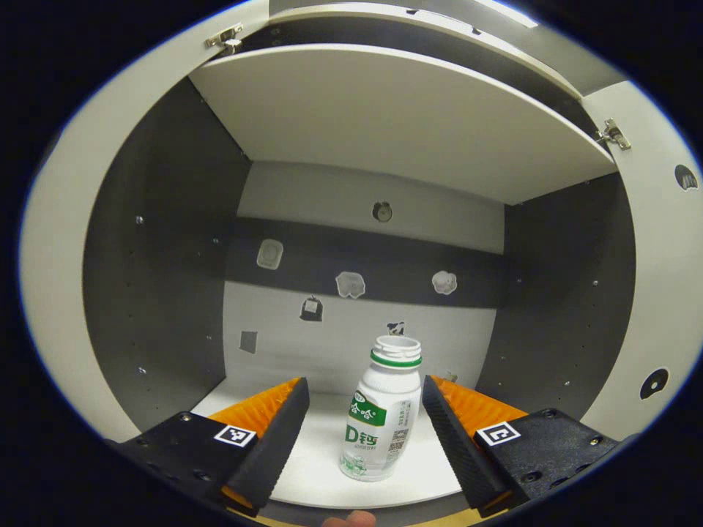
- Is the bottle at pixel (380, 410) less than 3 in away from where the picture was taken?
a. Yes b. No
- b.
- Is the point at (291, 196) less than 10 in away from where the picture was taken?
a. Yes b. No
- b.
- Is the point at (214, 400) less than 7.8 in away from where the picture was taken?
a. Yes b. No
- b.
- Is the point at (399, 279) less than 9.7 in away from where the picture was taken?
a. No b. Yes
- a.
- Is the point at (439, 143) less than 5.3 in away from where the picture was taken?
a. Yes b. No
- b.
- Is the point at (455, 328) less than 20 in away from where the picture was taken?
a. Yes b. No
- a.
